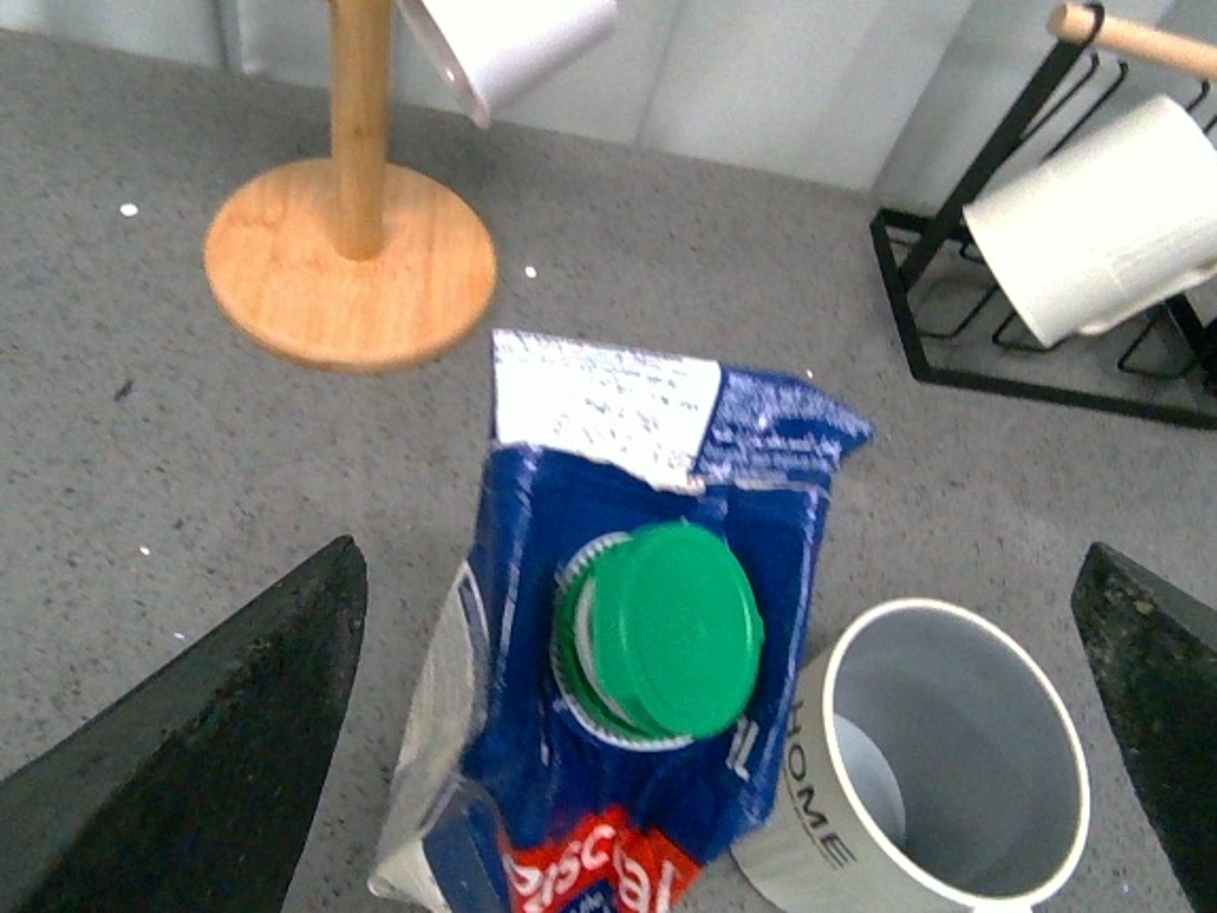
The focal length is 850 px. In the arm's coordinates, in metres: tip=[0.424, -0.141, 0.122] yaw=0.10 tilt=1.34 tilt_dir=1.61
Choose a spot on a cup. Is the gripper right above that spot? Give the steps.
Cup: at (1124, 223)
Going straight down, the gripper lands at: (676, 650)
Gap right in the image ≈ 0.228 m
Gap up in the image ≈ 0.270 m
Image right, in the arm's axes = (cos(yaw), sin(yaw)) = (cos(0.10), sin(0.10)) = (0.995, 0.100)
Image up, in the arm's axes = (-sin(yaw), cos(yaw)) = (-0.100, 0.995)
Move = gap right × image right + gap up × image up = 0.228 × (0.995, 0.100) + 0.270 × (-0.100, 0.995) = (0.200, 0.291) m
New position = tip + move = (0.424, -0.141) + (0.200, 0.291) = (0.624, 0.150) m
Distance to move = √(0.200² + 0.291²) = 0.353 m
Lined up (within 0.02 m)? 0.353 ≥ 0.02, so no
